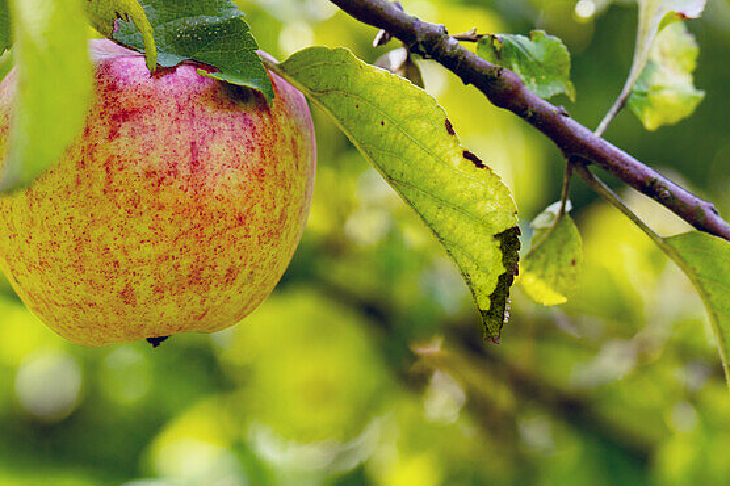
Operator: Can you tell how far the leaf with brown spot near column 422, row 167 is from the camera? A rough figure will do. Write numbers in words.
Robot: Thirty-one centimetres.
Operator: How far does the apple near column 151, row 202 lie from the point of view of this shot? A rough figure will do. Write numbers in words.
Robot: Thirty-one centimetres.
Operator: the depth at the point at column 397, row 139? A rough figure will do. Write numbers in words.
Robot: Thirty-one centimetres.
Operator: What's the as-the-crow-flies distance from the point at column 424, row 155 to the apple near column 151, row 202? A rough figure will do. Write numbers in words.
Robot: Six centimetres.
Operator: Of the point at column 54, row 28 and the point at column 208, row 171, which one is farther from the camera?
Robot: The point at column 208, row 171.
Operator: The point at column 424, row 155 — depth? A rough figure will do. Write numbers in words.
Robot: Thirty-one centimetres.
